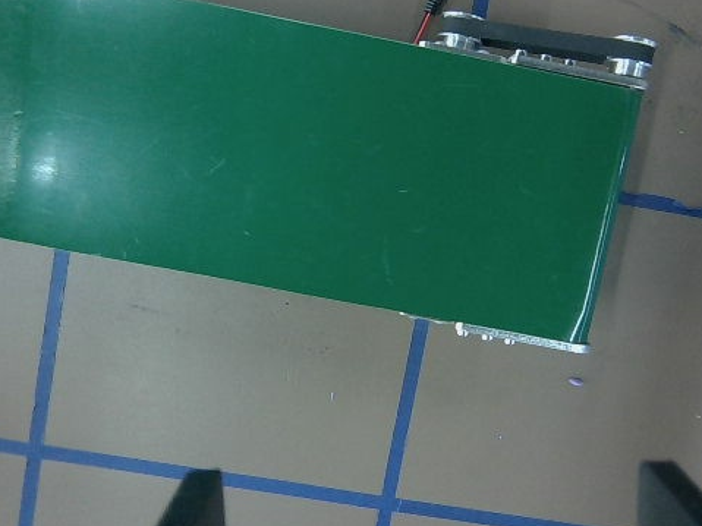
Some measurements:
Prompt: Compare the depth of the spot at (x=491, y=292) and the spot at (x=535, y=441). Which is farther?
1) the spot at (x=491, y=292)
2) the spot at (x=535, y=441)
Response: 2)

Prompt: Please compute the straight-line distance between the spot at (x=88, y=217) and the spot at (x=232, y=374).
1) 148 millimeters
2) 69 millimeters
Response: 1)

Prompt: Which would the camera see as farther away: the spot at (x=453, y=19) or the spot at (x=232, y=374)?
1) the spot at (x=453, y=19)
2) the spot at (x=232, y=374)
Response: 2)

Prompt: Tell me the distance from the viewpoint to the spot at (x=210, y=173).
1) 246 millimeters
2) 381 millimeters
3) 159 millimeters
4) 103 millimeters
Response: 2)

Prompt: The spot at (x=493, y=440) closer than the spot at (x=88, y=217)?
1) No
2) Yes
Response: 1)

